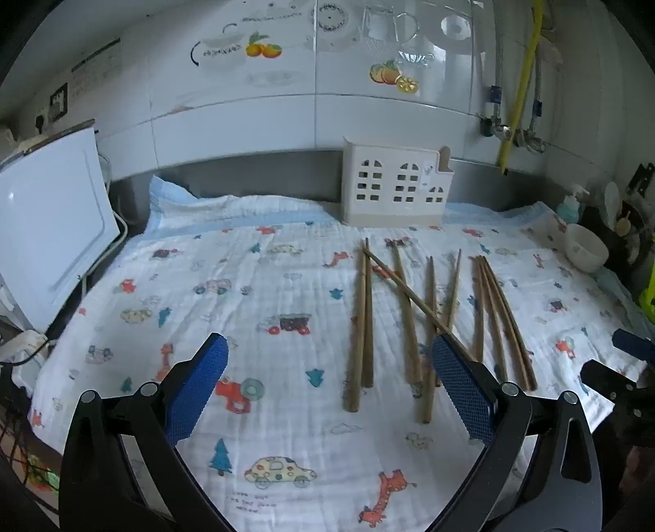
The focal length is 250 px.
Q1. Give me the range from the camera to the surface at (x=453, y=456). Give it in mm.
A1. 137 millimetres

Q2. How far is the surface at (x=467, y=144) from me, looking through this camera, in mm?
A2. 461 millimetres

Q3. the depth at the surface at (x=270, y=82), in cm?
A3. 35.5 centimetres

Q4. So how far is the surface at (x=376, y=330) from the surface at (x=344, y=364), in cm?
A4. 5.3 centimetres

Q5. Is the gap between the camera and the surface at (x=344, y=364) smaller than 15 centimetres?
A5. No

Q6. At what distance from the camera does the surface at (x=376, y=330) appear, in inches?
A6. 9.8 inches

